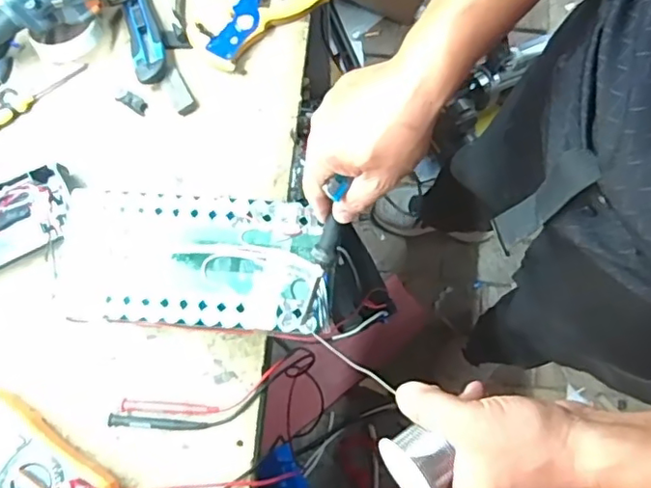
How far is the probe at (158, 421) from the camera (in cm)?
59.9
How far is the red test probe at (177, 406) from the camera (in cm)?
59.5
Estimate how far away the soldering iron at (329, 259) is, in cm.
52.2
